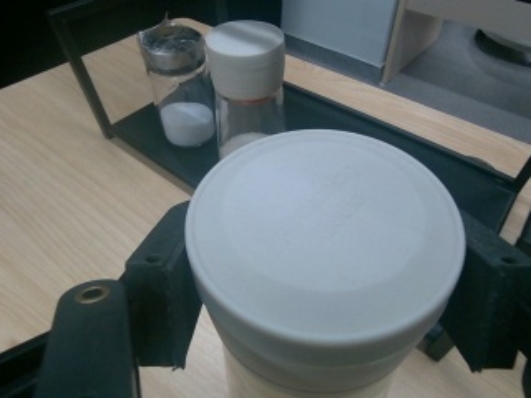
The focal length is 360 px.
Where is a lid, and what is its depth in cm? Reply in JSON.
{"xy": [326, 224], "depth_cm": 7.6}
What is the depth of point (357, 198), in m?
0.08
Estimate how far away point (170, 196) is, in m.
0.38
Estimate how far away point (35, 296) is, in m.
0.30
